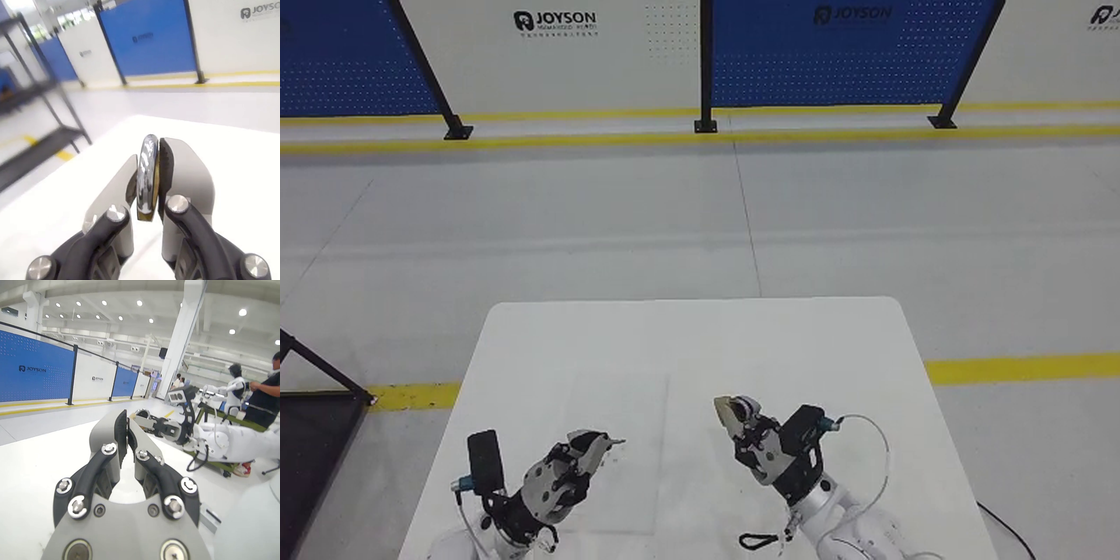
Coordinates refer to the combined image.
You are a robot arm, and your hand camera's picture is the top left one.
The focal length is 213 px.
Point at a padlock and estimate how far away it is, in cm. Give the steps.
Pixel: (145, 182)
Opposite edges: (137, 177), (159, 178)
Size in the image = sqrt((159 - 137)^2 + (178 - 177)^2) = 22 px
True size: about 1.2 cm
Distance from the camera = focal length * true size / size in the image = 213 * 1.2 / 22 = 11.6 cm
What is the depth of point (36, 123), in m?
3.01
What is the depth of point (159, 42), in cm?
257.3
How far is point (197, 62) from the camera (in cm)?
243.2
